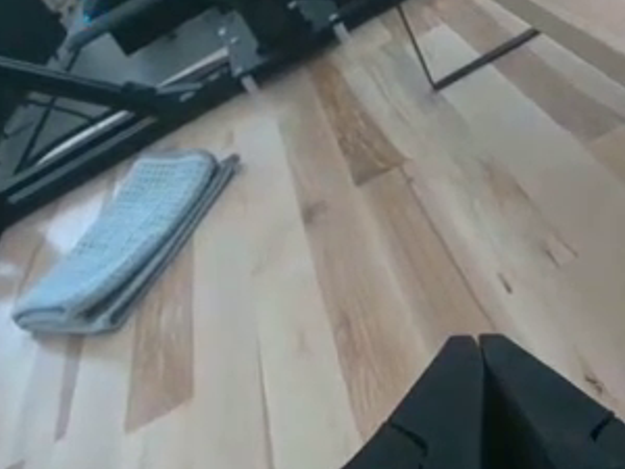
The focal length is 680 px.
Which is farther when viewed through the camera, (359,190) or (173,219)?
(173,219)

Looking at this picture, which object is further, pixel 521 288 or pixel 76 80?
pixel 76 80

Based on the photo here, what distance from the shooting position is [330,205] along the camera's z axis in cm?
47.1

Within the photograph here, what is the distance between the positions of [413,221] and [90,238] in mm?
295

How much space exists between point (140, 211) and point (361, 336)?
11.19 inches

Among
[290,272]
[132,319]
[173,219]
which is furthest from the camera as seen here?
[173,219]

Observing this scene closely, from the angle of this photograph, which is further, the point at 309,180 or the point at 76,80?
the point at 76,80

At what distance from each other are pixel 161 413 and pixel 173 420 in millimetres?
14

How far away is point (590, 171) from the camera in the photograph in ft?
1.172

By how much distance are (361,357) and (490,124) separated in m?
0.192

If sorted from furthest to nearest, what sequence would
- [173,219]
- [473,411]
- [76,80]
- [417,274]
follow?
[76,80] > [173,219] > [417,274] > [473,411]

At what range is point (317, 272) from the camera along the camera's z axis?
0.419m

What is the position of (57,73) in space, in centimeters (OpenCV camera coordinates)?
(-25.2, -16.0, 71.7)

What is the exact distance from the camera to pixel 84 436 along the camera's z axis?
41.6 centimetres

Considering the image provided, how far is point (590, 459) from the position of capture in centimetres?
6.2

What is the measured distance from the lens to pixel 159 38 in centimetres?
105.8

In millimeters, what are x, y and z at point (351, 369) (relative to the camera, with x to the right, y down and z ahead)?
(20, 68, 341)

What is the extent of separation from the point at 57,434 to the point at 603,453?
0.424 m

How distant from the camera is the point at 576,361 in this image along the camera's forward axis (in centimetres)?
27.4

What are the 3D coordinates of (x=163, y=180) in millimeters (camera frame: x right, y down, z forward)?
(-122, -45, 588)

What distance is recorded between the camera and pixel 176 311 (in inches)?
18.39

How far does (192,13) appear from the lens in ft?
3.436

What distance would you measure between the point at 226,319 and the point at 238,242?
8.0cm
